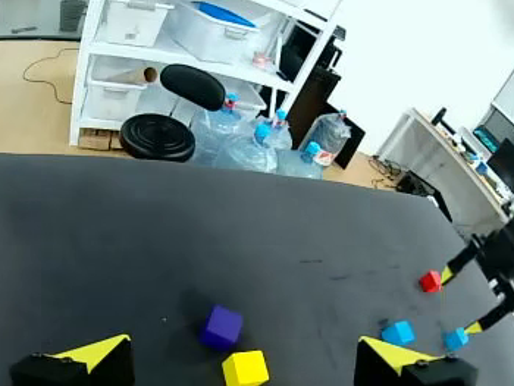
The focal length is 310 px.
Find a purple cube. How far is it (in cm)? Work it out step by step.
Pixel: (225, 325)
Opposite edges: (214, 347), (230, 310)
Span in the image = sqrt((230 - 214)^2 + (347 - 310)^2) = 40 px
Real span ≈ 3.8 cm
Depth = focal length * real span / span in the image = 310 * 3.8 / 40 = 29.4 cm
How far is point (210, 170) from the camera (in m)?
0.47
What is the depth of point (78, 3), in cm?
206.5
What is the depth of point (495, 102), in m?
2.23
